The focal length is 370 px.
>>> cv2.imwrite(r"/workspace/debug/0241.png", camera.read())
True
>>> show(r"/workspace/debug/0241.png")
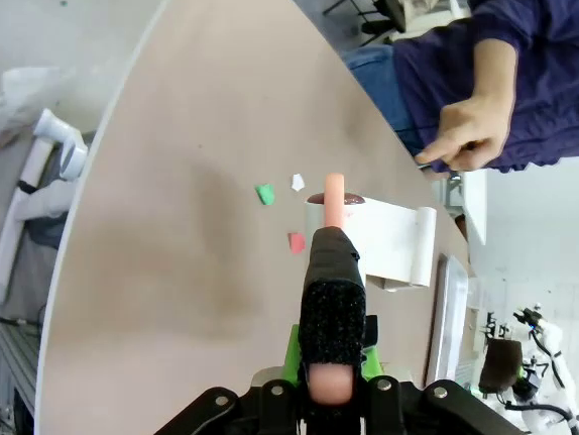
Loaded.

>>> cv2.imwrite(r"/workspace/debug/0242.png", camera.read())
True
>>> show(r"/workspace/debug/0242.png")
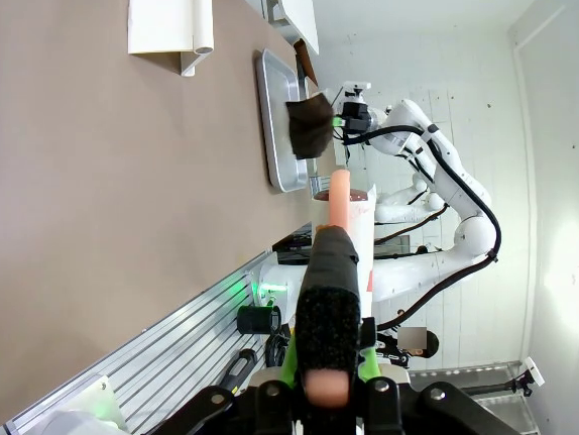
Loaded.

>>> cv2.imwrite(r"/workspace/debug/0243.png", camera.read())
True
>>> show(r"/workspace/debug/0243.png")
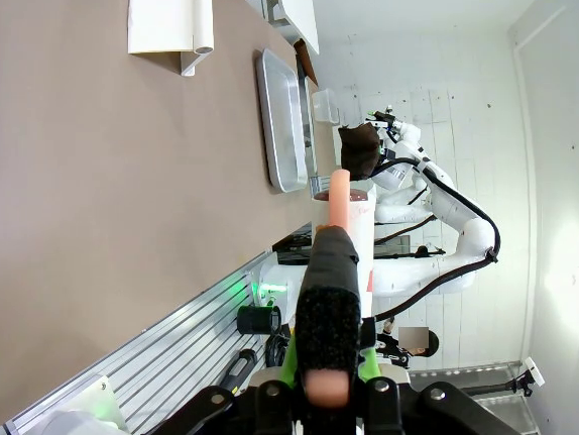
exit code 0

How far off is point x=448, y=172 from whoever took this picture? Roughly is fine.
around 376 cm
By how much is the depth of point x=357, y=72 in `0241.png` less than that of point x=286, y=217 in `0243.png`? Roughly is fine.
18 cm
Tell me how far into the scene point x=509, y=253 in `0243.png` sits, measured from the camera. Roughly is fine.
around 365 cm
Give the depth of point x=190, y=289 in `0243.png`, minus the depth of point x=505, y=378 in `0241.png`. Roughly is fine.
-28 cm
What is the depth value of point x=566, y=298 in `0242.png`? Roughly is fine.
around 266 cm
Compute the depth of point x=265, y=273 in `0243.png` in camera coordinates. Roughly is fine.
around 112 cm
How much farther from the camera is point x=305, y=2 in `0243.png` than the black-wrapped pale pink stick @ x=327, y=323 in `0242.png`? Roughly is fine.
141 cm
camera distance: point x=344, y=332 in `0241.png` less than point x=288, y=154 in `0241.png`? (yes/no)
yes
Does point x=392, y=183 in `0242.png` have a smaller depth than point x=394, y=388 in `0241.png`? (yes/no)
no
